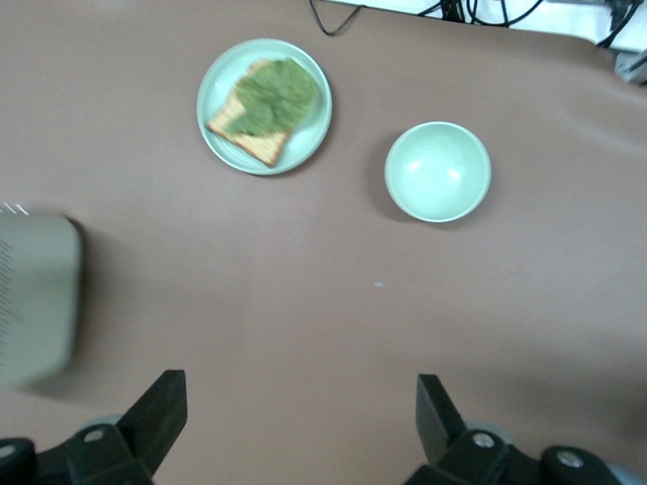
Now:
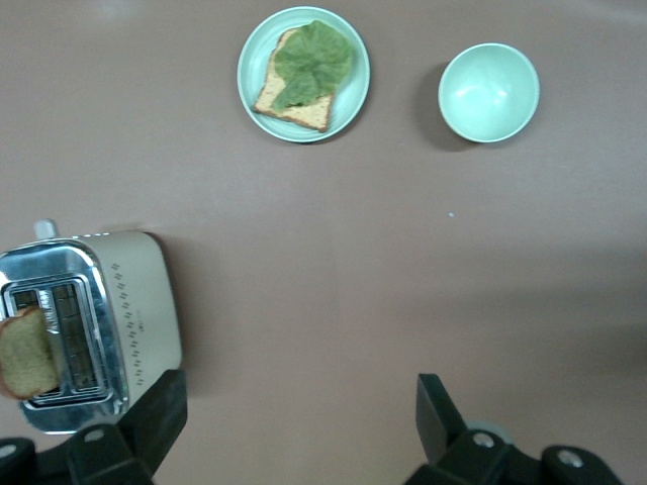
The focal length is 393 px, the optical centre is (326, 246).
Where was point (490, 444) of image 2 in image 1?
on the gripper
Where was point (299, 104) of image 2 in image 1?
[250, 133]
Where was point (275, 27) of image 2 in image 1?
[250, 54]
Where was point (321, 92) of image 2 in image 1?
[275, 127]
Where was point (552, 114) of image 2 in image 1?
[503, 210]
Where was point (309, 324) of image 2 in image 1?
[206, 358]
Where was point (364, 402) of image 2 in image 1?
[240, 456]
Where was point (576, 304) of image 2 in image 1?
[485, 412]
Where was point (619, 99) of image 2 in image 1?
[572, 212]
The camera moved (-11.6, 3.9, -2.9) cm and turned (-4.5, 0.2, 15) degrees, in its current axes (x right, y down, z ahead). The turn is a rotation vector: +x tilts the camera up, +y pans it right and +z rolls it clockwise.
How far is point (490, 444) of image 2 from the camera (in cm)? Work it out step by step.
Match in image 1: it moves with the camera, so can't triangulate
Estimated depth ≈ 10.2 cm
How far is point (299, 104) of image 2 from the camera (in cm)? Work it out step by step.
Match in image 1: (250, 133)
Lens distortion: small
Corrected for the turn = (250, 133) rotated by (4.5, -0.2, -15) degrees = (215, 124)
Parallax in x = 215 - 299 = -84 px
Pixels from centre = 215 - 326 = -111 px
Depth = (focal length · move right - pixels from centre · move ahead) / parallax = (393 · (-11.6) - (-111) · (-2.9)) / (-84) = (-4558.8 - 321.9) / (-84) = -4880.7 / (-84) = 58.1 cm
